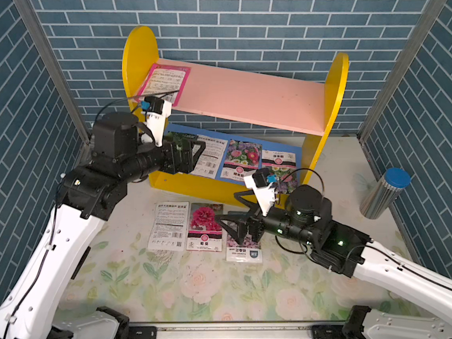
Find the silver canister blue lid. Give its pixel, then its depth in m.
(378, 202), 0.921 m
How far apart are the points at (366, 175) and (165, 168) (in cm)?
88.9
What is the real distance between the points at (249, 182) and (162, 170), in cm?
17.5
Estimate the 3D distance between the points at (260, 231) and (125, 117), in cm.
35.0
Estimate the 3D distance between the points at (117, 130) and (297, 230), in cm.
36.8
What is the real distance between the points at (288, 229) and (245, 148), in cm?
44.8
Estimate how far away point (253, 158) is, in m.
0.97
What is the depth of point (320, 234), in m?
0.52
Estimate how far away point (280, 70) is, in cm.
103.1
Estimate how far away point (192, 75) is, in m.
0.83
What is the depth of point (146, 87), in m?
0.77
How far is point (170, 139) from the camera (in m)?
0.67
